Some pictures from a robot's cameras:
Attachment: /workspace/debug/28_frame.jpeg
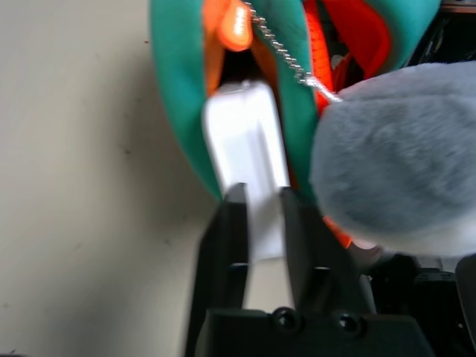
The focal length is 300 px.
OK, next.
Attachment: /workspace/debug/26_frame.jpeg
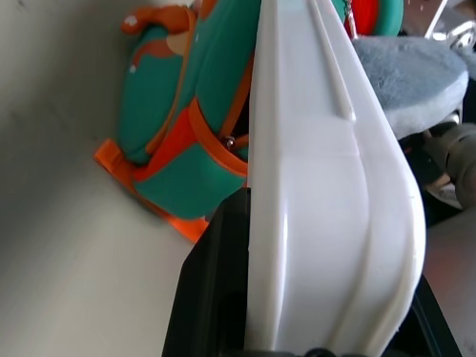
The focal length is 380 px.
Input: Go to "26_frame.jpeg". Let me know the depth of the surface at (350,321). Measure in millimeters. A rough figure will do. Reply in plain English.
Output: Approximately 71 millimetres.
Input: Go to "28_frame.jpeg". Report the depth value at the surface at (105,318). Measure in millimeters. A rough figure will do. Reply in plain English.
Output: It's roughly 253 millimetres from the lens.
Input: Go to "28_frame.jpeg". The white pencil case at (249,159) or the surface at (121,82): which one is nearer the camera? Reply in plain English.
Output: Should be the white pencil case at (249,159).
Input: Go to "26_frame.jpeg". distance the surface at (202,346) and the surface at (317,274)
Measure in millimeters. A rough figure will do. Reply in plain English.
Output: Approximately 26 millimetres.
